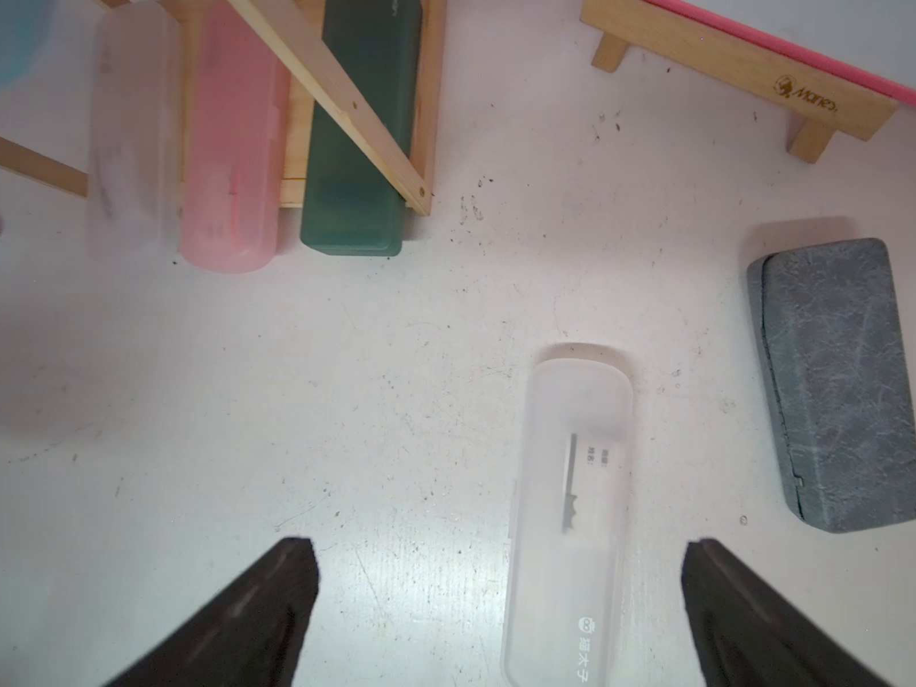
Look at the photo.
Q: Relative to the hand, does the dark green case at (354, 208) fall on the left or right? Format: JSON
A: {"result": "left"}
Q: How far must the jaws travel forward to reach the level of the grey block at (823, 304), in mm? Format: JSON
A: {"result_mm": 158}
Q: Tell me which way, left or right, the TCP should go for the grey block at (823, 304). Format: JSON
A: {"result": "right"}
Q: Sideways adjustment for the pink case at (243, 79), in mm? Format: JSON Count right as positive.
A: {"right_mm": -216}
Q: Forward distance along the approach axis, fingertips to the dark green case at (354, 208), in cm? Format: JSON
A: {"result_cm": 22.5}
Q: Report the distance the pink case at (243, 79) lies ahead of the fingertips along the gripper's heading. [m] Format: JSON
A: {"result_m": 0.306}
